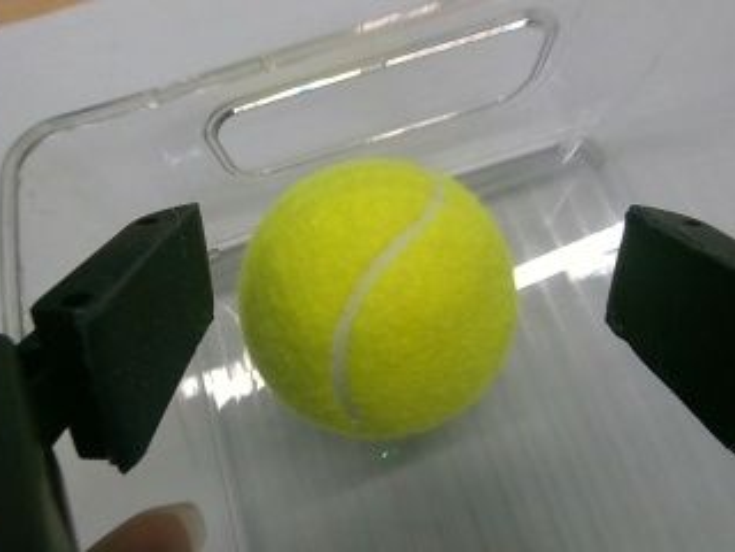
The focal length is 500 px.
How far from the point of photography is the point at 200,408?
150 mm

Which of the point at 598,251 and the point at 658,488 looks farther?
the point at 598,251

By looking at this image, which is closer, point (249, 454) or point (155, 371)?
point (155, 371)

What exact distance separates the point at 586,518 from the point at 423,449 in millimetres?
48

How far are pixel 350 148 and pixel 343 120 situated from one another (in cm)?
1.1

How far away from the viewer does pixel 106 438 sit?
0.232 feet

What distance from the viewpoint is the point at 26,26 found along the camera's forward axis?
0.22 m

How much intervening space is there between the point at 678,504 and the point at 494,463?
51mm

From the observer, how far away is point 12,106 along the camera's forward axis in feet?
0.67

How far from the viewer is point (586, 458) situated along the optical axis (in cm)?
13.9

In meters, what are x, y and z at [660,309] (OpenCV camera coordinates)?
(0.051, 0.006, 0.085)

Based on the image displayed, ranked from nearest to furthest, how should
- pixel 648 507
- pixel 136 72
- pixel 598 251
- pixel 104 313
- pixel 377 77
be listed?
pixel 104 313, pixel 648 507, pixel 598 251, pixel 377 77, pixel 136 72

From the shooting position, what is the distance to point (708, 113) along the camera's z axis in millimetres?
167

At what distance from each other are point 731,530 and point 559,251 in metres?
0.09

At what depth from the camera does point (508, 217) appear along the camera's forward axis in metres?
0.16

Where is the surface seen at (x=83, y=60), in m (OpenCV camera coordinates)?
(-0.117, -0.089, 0.208)

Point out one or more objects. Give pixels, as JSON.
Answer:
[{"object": "tennis ball", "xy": [380, 297]}]

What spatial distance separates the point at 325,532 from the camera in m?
0.14
